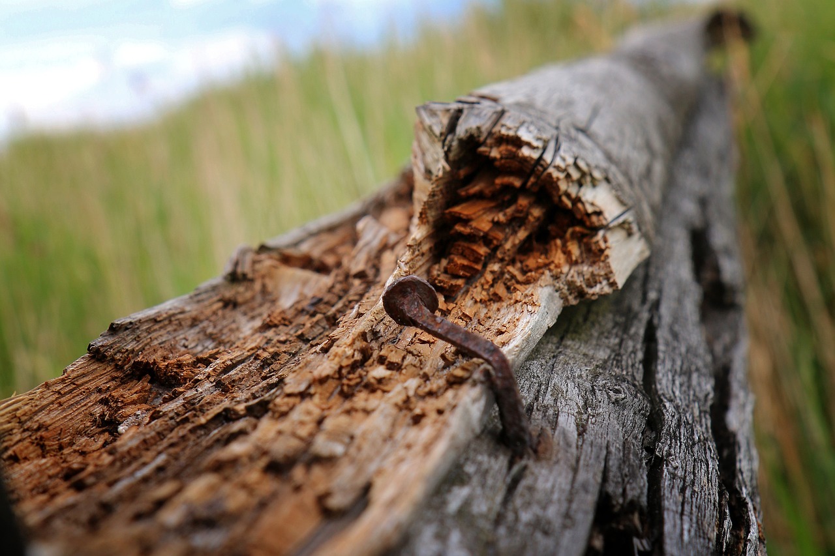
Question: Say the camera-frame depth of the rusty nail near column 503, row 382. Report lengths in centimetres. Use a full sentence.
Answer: The camera is separated from the rusty nail near column 503, row 382 by 11.3 cm.

